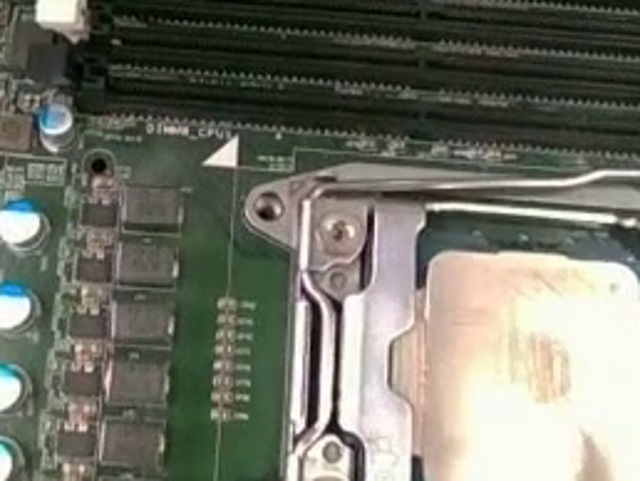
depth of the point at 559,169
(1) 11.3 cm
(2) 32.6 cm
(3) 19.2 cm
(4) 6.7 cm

(3) 19.2 cm

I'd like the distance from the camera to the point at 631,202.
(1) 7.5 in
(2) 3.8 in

(1) 7.5 in

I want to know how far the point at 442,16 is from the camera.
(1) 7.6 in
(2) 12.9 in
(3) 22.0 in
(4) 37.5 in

(1) 7.6 in

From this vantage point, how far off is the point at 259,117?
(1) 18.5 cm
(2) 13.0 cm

(1) 18.5 cm

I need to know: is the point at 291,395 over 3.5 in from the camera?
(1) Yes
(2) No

(1) Yes

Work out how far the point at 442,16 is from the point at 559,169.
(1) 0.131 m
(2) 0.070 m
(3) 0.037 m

(3) 0.037 m

